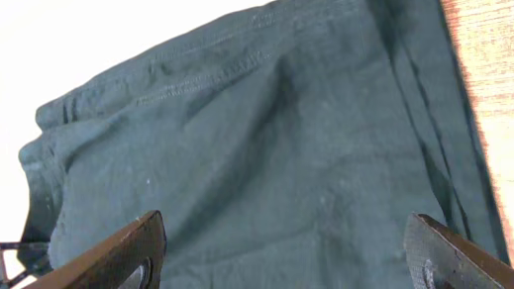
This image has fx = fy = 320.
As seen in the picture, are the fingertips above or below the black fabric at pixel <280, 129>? In the picture, the fingertips are below the black fabric at pixel <280, 129>.
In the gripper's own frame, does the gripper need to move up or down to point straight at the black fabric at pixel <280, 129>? Move the gripper down.
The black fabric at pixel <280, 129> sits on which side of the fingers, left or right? Left for the black fabric at pixel <280, 129>.
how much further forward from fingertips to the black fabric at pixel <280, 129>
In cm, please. About 16.2 centimetres, forward only.
